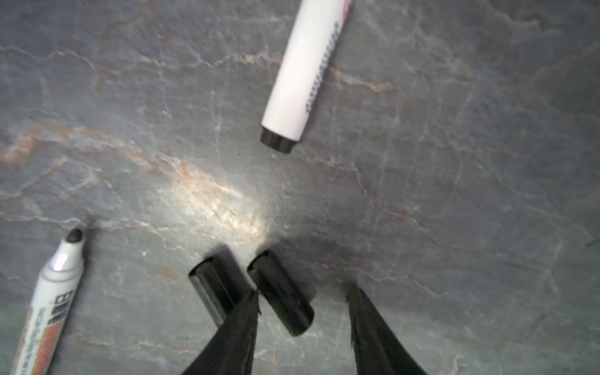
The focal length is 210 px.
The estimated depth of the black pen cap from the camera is 8.9 centimeters.
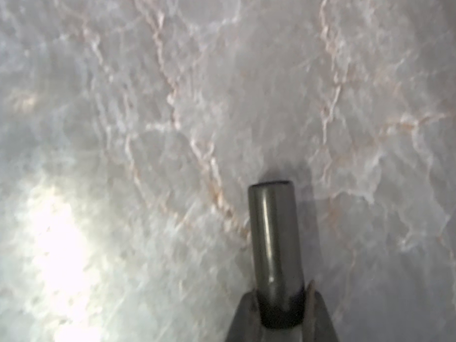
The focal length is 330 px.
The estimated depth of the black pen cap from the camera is 9.0 centimeters.
